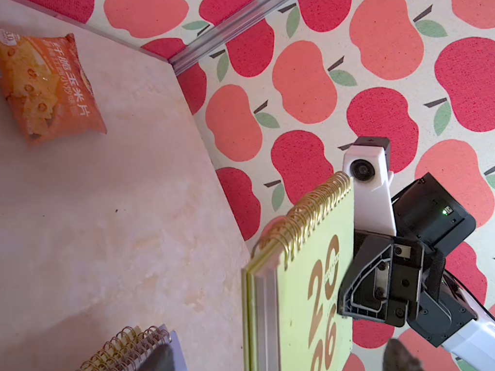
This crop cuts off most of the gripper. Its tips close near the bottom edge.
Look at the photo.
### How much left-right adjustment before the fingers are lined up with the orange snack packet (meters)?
0.258 left

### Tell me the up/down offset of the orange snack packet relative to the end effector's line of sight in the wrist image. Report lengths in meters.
0.005 up

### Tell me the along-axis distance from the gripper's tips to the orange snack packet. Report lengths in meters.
0.308

